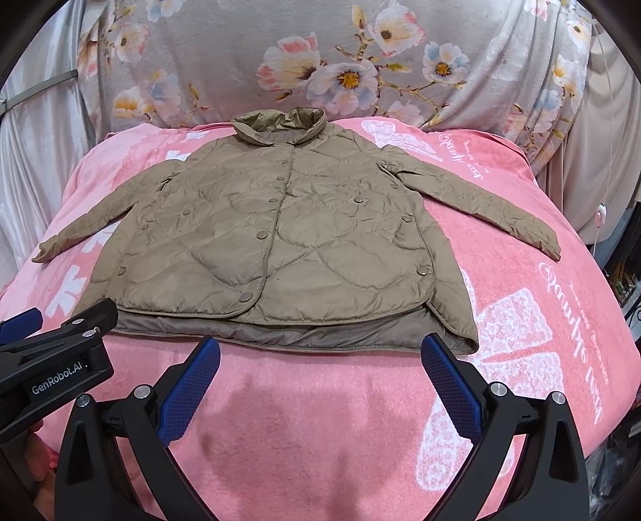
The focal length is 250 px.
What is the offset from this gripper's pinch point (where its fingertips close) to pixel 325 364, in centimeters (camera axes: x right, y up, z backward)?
(0.2, -5.1, -8.7)

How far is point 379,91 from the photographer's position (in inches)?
24.55

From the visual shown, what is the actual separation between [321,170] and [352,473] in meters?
0.455

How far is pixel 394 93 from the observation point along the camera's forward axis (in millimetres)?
623

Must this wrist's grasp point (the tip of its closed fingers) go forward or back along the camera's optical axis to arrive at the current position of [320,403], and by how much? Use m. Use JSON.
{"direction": "forward", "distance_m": 0.063}

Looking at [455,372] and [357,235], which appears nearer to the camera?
[455,372]

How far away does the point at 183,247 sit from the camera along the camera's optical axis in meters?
0.274

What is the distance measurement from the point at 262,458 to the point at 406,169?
1.642 ft

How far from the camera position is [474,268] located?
0.995 ft

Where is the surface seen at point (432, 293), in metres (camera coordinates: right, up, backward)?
(0.118, -0.027, -0.246)

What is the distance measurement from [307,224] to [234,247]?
0.093m

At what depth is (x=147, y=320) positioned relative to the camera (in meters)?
0.203

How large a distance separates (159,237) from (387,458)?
389mm

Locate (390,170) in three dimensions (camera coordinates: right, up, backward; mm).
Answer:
(134, 191, -445)

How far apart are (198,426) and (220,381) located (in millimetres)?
50

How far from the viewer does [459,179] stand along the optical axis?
0.456 m

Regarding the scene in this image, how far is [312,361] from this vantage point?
21.8 centimetres

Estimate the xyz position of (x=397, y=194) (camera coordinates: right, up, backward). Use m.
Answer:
(0.122, 0.119, -0.374)

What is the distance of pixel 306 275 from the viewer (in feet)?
0.814

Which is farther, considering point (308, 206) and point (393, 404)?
point (308, 206)

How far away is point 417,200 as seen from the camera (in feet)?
1.213

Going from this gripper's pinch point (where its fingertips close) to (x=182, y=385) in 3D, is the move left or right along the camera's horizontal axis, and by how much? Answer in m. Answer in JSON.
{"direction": "left", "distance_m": 0.050}

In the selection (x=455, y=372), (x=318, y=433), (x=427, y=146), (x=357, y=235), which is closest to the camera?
(x=455, y=372)

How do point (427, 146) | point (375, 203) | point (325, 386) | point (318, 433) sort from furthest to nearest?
point (427, 146), point (375, 203), point (325, 386), point (318, 433)

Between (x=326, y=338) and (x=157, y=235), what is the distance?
11.45 inches

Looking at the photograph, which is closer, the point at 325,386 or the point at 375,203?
the point at 325,386

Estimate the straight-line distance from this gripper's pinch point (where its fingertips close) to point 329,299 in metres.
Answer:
0.099
